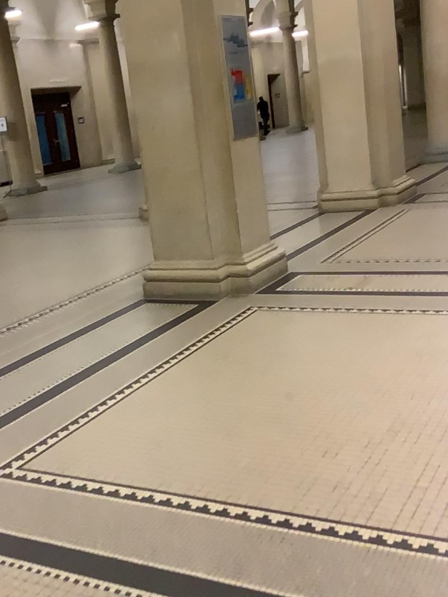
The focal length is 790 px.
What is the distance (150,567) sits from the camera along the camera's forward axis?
8.45 feet

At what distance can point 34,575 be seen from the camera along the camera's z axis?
8.55 feet

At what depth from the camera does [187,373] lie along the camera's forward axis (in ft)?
14.3

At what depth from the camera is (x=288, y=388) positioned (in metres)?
3.99

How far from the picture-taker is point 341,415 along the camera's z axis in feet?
11.9

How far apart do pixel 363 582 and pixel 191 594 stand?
0.51 metres

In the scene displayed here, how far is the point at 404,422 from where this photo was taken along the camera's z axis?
3454 millimetres

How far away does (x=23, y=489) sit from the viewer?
320cm

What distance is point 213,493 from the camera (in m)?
3.01

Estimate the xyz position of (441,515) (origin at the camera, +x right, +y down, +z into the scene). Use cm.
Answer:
(71, 71, 269)

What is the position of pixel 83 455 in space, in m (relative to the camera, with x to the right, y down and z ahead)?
(-0.61, 0.68, 3.45)

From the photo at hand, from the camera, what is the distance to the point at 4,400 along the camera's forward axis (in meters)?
4.22

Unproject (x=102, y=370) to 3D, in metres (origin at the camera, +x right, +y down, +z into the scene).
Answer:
(-0.70, 0.41, 4.55)
